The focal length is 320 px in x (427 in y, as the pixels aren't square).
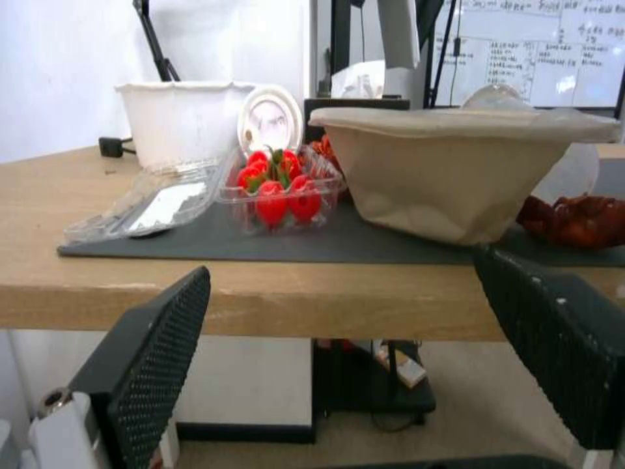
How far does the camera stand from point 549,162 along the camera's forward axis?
169mm

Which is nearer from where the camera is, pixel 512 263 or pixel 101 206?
pixel 512 263

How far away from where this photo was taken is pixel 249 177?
280 mm

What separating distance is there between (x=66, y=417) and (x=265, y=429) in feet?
3.405

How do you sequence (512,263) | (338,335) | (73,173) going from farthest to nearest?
1. (73,173)
2. (338,335)
3. (512,263)

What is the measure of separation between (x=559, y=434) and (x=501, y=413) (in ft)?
0.560

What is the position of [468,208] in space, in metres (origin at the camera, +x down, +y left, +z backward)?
(-0.015, -0.094, -0.193)

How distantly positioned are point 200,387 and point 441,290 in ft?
3.144

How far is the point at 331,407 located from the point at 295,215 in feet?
2.978

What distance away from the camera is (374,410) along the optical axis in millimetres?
1050

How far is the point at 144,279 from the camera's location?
180 millimetres

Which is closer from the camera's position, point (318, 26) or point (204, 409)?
point (318, 26)

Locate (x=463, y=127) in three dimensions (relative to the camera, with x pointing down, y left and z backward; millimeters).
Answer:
(-44, -75, -160)

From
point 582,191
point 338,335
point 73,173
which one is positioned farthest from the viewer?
point 73,173

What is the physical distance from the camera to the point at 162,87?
0.386 m

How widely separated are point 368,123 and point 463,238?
0.085 m

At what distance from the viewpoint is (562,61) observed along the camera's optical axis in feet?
7.690

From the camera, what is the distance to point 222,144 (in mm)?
431

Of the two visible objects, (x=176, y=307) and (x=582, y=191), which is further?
(x=582, y=191)

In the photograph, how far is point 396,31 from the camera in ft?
4.237

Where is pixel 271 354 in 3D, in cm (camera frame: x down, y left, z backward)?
(25.0, 12.7, -93.9)

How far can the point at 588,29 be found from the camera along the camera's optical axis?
2296 millimetres

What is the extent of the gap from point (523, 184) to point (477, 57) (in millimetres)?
2603
